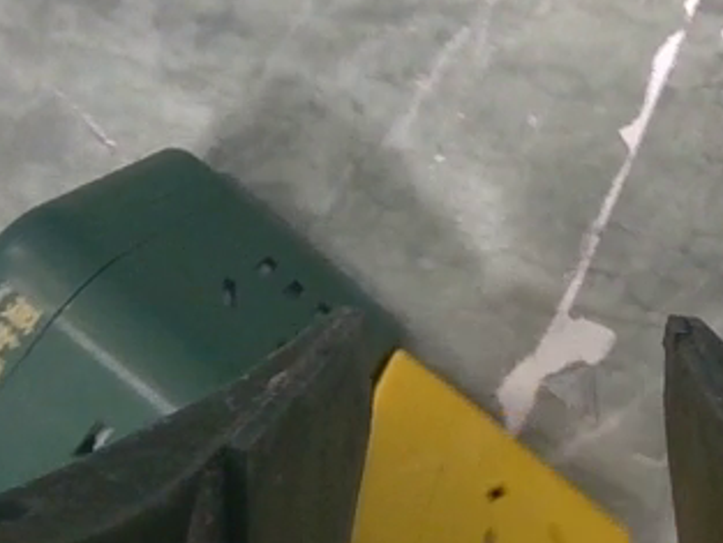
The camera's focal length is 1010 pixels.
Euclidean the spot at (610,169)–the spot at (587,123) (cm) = 1
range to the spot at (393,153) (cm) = 20
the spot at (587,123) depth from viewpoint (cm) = 18
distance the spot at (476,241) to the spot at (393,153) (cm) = 2
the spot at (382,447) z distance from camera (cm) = 17
